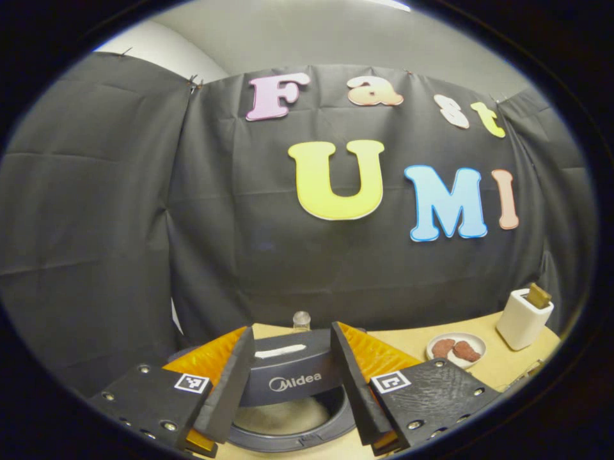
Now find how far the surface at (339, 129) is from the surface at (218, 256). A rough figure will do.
I get 75 centimeters.
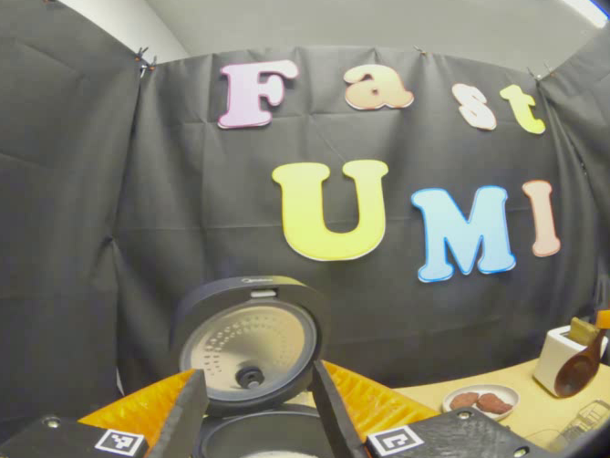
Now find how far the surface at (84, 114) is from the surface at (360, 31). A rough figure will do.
I get 268 centimeters.
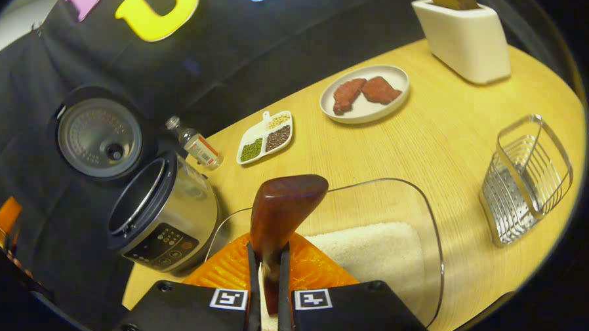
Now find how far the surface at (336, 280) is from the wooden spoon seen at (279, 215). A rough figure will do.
I get 5 centimeters.
